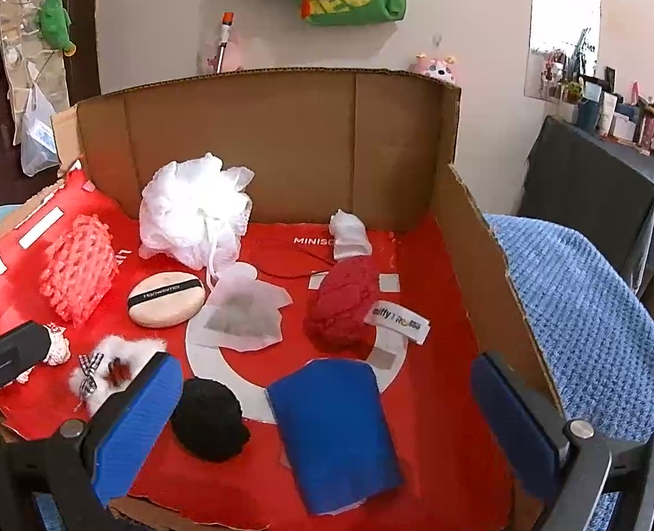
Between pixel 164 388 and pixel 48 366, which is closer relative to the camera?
pixel 164 388

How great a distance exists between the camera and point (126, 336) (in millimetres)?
193

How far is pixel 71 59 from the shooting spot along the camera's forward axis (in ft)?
3.099

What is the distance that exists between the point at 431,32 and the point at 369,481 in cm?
120.5

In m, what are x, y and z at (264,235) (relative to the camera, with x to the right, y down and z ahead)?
(-0.054, -0.026, 0.299)

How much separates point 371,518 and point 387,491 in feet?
0.047

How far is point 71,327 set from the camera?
194 mm

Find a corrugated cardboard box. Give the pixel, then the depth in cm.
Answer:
(290,132), 26.5 cm

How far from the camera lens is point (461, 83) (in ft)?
3.277

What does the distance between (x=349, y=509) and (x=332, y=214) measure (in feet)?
0.769

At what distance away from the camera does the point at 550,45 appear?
84.2 cm

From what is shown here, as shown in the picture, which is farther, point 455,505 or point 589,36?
point 589,36

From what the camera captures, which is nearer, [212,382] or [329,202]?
[212,382]

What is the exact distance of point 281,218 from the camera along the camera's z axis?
1.017 ft

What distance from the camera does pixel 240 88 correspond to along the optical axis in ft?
0.809

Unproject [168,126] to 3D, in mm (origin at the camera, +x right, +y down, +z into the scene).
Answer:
(-139, -122, 268)

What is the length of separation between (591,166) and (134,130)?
0.986 m

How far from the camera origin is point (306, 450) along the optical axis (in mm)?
136
